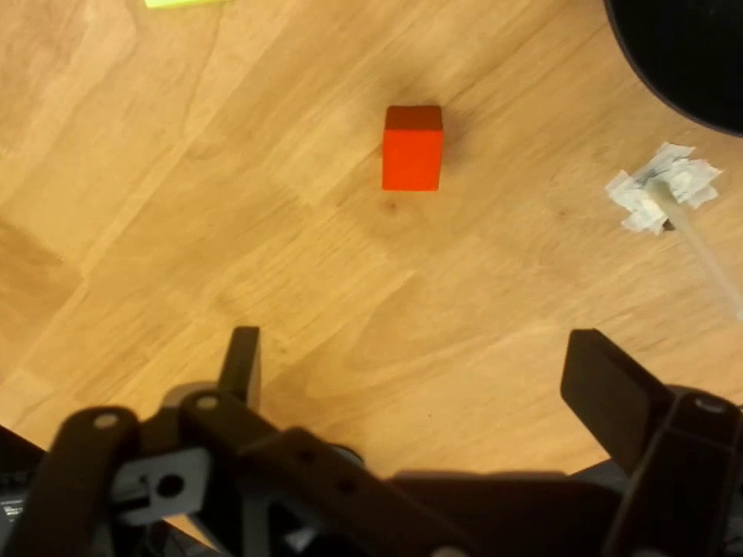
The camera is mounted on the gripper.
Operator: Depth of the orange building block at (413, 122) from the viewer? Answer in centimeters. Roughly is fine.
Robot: Depth: 28 cm.
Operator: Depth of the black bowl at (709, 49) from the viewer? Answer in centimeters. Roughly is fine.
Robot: Depth: 24 cm.
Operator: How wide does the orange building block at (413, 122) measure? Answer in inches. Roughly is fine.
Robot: I'd estimate 1 in.
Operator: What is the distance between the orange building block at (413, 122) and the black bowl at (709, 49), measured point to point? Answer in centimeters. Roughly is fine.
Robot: It's about 13 cm.
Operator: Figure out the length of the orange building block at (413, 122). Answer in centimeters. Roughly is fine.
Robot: That's around 4 cm.
